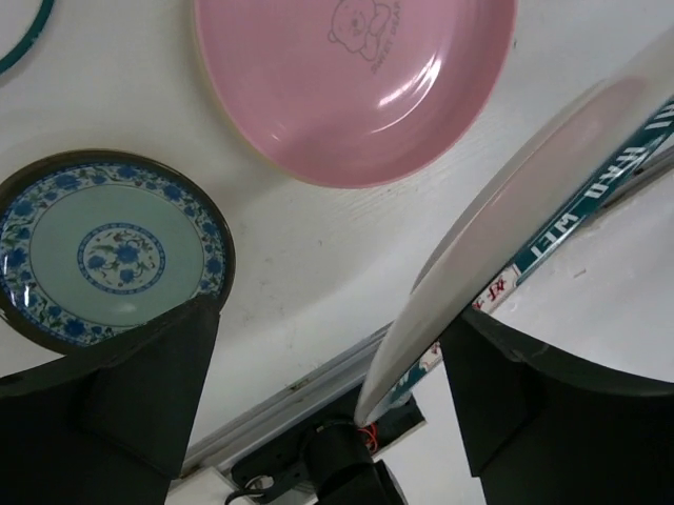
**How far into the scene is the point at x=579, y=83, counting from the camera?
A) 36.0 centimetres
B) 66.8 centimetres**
A)

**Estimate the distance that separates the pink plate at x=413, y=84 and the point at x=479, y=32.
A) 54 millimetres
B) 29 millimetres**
A)

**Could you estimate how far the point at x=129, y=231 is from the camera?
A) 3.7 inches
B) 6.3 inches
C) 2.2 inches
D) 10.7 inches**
D)

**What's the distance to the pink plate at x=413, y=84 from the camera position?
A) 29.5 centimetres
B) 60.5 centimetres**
A)

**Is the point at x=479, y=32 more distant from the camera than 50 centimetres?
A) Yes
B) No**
B)

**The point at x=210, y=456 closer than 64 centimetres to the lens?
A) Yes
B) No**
A)

